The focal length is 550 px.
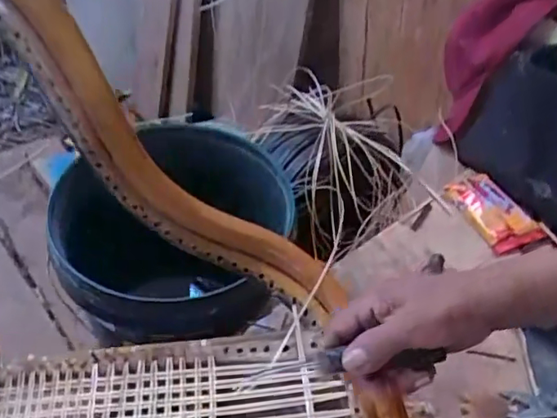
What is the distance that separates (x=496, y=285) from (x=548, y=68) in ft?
1.524

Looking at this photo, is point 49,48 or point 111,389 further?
point 111,389

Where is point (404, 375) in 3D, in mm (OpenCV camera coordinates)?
(92, 122, 405)

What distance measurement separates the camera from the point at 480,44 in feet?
2.658

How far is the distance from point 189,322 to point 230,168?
25.3 cm

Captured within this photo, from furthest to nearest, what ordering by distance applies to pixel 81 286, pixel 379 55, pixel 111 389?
pixel 379 55 > pixel 81 286 > pixel 111 389

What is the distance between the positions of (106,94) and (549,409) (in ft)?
1.584

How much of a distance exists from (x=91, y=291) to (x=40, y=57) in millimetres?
300

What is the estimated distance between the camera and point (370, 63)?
128.1 centimetres

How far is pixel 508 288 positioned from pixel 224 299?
318mm

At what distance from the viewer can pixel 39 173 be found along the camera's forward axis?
3.650 ft

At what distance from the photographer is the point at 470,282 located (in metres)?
0.398

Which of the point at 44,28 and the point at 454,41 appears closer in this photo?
the point at 44,28

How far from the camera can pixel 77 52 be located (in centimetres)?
38.6

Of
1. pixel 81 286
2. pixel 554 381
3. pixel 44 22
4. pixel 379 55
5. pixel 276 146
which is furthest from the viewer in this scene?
pixel 379 55

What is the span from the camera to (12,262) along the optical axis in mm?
987

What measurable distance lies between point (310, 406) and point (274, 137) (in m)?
0.595

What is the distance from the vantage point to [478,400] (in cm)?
52.8

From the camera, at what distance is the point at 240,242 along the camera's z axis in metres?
0.511

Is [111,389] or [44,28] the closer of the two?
[44,28]

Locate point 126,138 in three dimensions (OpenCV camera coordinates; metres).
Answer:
(-0.121, -0.056, 0.439)

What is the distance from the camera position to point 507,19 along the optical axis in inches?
31.97

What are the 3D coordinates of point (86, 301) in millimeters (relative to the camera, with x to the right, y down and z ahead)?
(-211, 102, 607)
